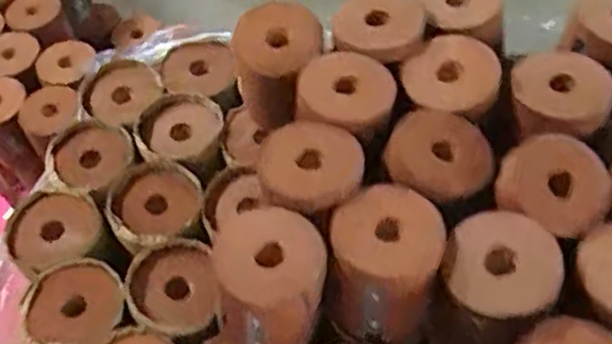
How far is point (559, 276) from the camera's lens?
48.4 centimetres

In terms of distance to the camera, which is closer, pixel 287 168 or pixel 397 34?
pixel 287 168

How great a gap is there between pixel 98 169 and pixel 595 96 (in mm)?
448

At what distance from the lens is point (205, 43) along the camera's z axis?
2.544 feet

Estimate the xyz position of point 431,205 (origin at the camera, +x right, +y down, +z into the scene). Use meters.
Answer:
(0.091, 0.025, 0.527)

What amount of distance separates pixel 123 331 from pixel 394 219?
0.793 ft

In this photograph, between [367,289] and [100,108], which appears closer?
[367,289]

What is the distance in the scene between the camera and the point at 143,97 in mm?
737

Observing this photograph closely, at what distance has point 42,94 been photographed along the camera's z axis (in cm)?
90.7

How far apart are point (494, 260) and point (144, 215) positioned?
1.037 feet

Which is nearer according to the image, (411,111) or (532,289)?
(532,289)

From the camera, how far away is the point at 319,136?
0.553 metres

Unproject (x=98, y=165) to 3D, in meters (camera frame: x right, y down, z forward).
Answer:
(-0.200, -0.006, 0.693)

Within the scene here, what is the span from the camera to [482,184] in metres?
0.540

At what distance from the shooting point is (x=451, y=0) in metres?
0.648

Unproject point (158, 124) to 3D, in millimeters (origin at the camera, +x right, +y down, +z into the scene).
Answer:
(-145, -47, 706)

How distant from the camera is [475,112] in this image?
0.584 metres

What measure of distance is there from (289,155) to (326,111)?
5.6 centimetres

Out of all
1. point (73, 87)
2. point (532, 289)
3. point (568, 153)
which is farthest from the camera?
point (73, 87)

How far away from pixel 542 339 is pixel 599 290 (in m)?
0.074

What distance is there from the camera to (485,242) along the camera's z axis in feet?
1.670

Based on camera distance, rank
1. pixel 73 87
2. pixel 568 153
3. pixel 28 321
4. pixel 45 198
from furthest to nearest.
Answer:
1. pixel 73 87
2. pixel 45 198
3. pixel 28 321
4. pixel 568 153

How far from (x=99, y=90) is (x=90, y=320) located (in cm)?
25.0
